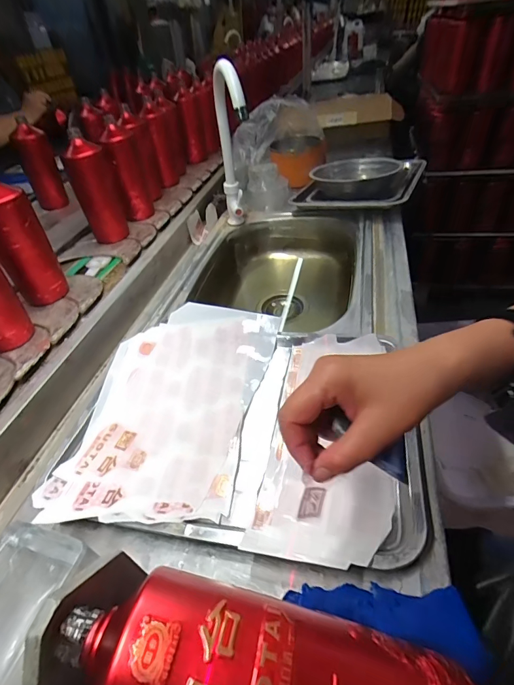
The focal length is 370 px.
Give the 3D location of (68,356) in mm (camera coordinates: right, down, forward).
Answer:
(-270, 20, 536)

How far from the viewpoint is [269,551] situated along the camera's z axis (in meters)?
0.306

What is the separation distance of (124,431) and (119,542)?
0.418 feet

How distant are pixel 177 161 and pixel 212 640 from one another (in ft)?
3.888

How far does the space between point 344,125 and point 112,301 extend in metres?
0.985

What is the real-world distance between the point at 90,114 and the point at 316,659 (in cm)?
131.0

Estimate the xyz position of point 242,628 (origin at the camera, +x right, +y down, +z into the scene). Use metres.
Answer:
(-0.007, 0.143, 0.187)

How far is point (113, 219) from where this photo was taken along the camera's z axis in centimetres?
81.3

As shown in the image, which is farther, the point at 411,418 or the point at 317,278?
the point at 317,278

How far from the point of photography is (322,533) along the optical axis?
1.057 ft

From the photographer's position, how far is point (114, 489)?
1.273 ft

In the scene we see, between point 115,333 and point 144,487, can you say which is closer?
point 144,487

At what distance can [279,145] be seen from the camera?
1.021m

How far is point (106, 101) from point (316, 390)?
4.424 feet

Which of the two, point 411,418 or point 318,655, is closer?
point 318,655

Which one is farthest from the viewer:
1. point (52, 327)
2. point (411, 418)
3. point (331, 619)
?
point (52, 327)

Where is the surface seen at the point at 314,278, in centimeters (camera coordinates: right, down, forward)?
(13.3, -14.9, 86.3)

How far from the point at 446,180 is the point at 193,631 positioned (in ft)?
5.229

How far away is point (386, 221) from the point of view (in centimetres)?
80.0

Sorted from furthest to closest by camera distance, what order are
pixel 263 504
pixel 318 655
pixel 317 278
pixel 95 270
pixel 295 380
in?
pixel 317 278
pixel 95 270
pixel 295 380
pixel 263 504
pixel 318 655

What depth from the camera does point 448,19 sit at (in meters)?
1.344

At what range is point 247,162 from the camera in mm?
1008

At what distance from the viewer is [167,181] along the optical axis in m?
1.087
